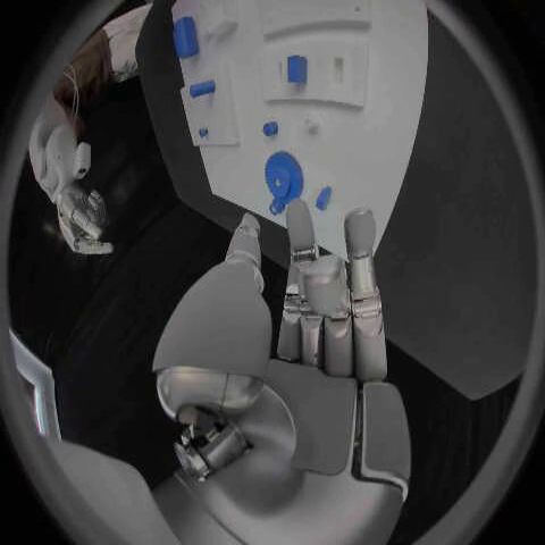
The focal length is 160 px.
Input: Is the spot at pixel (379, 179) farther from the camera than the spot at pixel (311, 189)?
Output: no
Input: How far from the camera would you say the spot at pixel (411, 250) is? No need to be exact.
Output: 0.15 m
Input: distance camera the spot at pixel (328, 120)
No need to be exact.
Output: 0.13 m
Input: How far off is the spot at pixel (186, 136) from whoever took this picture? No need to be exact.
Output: 0.30 m
